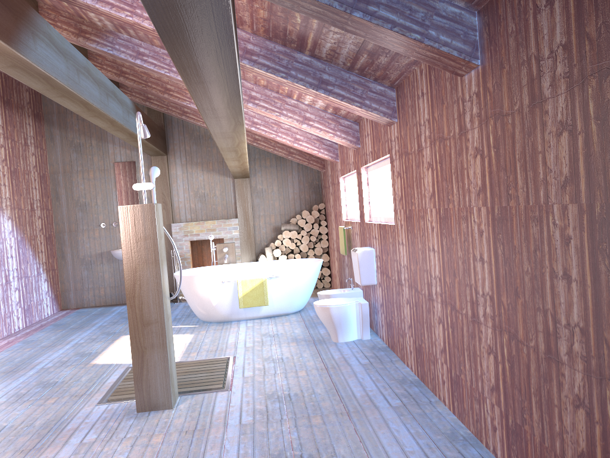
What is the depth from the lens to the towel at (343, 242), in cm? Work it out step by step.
Edge pixels: (342, 225), (344, 255)
Real size parallel to the image plane ≈ 37.7 cm
Size in pixels = √((344 - 342)² + (255 - 225)²) = 30 px
Focal length ≈ 530 px
Distance from the camera = focal length × real size / size in pixels = 530 × 37.7 / 30 = 666.0 cm
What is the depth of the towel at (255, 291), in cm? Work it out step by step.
Edge pixels: (238, 293), (267, 293)
Real size parallel to the image plane ≈ 36.6 cm
Size in pixels = 267 - 238 = 29 px
Distance from the camera = focal length × real size / size in pixels = 530 × 36.6 / 29 = 668.9 cm
